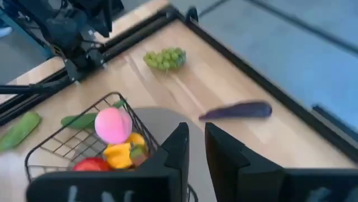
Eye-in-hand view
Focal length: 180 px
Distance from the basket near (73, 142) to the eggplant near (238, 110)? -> Somewhere around 444 millimeters.
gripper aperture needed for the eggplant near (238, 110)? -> roughly 34 millimeters
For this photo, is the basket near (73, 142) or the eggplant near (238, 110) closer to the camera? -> Pretty sure it's the eggplant.
